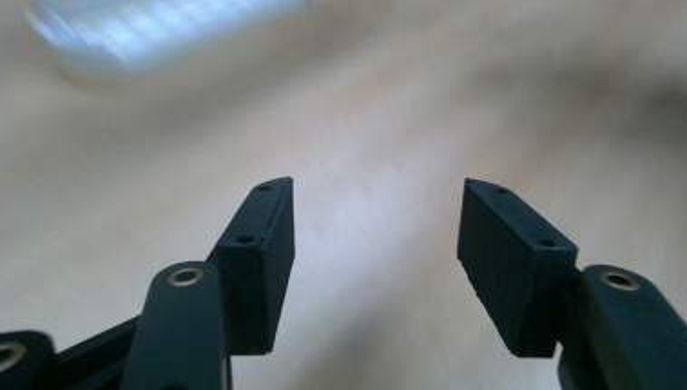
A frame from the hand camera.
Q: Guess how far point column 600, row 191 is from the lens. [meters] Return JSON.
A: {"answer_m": 0.205}
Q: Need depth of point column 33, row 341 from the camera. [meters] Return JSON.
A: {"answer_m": 0.055}
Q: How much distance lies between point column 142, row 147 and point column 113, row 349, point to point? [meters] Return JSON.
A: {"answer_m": 0.157}
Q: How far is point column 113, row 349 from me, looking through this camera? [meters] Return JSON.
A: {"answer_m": 0.061}
